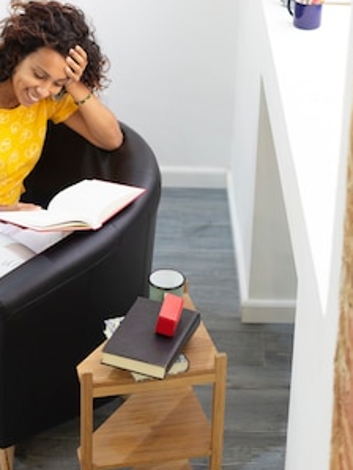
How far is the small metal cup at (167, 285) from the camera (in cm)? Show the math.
Endpoints: (148, 284), (186, 284)
Actual size ≈ 9.2 cm
Size in pixels = 186 - 148 = 38 px
Focal length ≈ 1140 px
Depth = focal length · actual size / size in pixels = 1140 · 9.2 / 38 = 276.0 cm
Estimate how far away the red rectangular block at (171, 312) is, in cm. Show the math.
Endpoints: (175, 294), (163, 336)
Actual size ≈ 10.0 cm
Size in pixels = √((175 - 163)² + (336 - 294)²) = 44 px
Depth = focal length · actual size / size in pixels = 1140 · 10.0 / 44 = 259.1 cm
